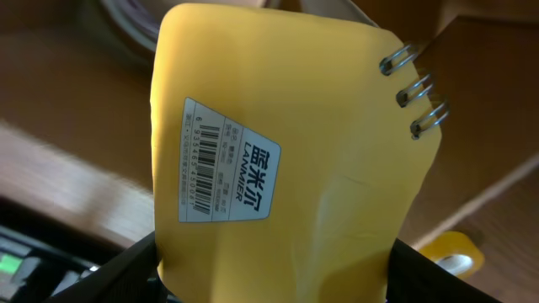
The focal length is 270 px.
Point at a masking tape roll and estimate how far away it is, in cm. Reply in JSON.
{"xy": [451, 251], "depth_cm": 25.0}
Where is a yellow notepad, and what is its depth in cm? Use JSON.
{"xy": [292, 163], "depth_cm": 7.0}
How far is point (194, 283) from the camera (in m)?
0.08
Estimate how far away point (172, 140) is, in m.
0.07
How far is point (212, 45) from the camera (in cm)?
6.7
